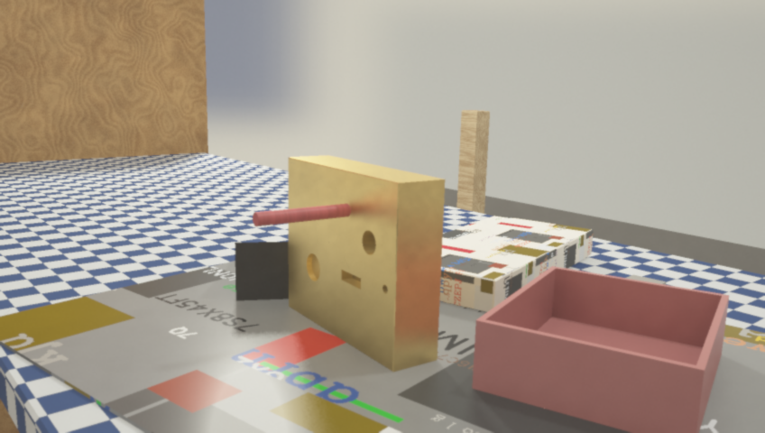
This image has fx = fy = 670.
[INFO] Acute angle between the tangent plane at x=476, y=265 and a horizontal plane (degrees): 0 degrees
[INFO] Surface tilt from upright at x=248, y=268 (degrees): 0 degrees
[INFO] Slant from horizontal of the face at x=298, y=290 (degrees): 90 degrees
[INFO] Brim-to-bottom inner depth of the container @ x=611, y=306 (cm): 4 cm
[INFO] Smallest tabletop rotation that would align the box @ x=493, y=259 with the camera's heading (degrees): 35 degrees
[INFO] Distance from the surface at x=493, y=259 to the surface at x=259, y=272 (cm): 19 cm
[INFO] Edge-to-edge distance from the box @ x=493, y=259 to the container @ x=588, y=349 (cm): 4 cm
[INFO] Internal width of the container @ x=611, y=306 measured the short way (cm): 10 cm
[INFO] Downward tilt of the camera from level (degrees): 11 degrees
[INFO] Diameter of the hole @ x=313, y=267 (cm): 2 cm
